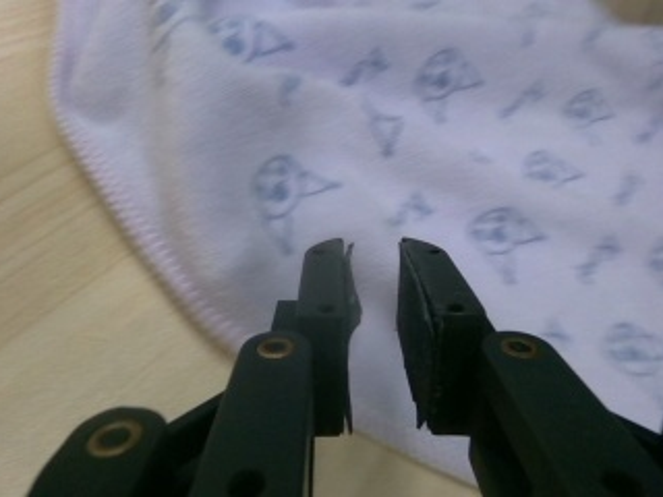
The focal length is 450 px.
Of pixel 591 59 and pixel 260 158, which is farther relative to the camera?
pixel 591 59

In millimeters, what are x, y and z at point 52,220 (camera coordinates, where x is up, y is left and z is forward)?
(7, 72, 115)

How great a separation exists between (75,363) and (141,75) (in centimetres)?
8.0

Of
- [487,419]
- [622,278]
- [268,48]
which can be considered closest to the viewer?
[487,419]

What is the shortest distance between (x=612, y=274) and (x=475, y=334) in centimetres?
12.7

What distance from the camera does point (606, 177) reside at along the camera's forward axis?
0.196 meters

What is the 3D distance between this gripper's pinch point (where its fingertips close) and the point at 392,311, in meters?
0.012

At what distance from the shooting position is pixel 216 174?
115 millimetres

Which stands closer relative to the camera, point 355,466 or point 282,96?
point 355,466

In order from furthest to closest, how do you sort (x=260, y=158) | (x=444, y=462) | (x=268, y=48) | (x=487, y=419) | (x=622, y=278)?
(x=622, y=278), (x=268, y=48), (x=260, y=158), (x=444, y=462), (x=487, y=419)

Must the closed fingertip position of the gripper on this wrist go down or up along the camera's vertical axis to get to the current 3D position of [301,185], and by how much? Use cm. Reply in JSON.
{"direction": "up", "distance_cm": 2.5}

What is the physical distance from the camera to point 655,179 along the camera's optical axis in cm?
20.7

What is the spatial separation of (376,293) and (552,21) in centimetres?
17.0

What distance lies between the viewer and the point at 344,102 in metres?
0.160

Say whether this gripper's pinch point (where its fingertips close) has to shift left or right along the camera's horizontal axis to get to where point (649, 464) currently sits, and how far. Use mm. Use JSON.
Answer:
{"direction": "right", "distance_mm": 25}

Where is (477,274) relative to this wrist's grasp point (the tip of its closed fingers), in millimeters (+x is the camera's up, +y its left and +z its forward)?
(-2, -37, 31)

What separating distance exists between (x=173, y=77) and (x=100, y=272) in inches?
2.21

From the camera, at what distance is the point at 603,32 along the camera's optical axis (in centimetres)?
21.4

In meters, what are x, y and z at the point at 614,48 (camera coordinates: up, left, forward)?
(0.096, -0.136, 0.216)

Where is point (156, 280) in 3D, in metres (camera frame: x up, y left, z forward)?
(-0.008, 0.046, 0.116)

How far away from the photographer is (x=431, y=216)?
0.500 feet

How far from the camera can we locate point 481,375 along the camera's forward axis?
0.231ft

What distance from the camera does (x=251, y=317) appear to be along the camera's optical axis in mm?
99

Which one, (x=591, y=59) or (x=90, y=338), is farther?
(x=591, y=59)

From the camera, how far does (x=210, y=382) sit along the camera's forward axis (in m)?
0.109

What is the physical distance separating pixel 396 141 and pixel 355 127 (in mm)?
16

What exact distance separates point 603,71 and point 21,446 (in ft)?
0.860
